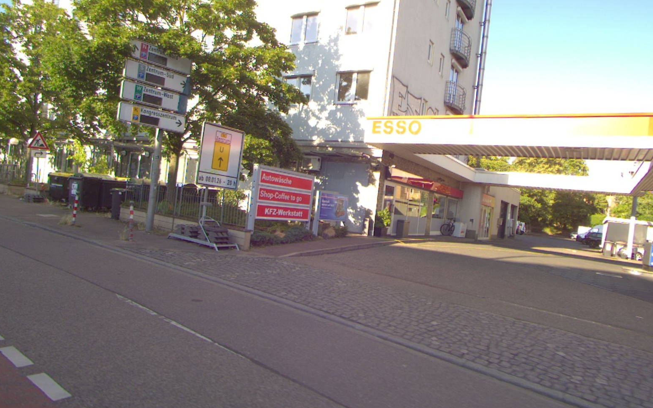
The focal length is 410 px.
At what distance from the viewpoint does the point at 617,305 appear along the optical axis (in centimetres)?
824

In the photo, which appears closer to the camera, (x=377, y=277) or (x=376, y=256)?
(x=377, y=277)

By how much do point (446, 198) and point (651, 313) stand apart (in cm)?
1648

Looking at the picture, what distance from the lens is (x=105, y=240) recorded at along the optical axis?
34.4ft

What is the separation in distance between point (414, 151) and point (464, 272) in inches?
252

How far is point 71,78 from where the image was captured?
1210cm

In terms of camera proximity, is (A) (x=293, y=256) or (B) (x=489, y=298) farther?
(A) (x=293, y=256)

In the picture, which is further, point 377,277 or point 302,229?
point 302,229

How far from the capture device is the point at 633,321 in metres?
7.01

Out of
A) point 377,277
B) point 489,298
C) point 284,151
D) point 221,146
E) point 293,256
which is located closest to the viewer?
point 489,298

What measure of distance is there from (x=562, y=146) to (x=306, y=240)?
8.00 m

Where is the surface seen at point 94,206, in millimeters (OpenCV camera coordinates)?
(-9134, 86, 16823)

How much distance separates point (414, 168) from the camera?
1958 centimetres

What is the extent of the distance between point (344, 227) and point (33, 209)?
39.9 feet

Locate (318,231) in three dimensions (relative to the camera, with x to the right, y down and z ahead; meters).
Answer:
(-0.27, 0.92, 14.59)

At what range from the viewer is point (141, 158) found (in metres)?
25.8

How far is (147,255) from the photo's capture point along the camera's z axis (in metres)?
8.93

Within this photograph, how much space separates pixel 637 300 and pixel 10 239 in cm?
1394

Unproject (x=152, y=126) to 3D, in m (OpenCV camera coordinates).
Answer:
(-4.97, -2.14, 12.19)

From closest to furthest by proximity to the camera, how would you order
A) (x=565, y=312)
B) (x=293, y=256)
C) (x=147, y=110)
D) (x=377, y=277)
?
(x=565, y=312) < (x=377, y=277) < (x=293, y=256) < (x=147, y=110)

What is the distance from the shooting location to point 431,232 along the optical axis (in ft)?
73.0

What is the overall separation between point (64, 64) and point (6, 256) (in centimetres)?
672

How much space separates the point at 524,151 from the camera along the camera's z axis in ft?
43.6
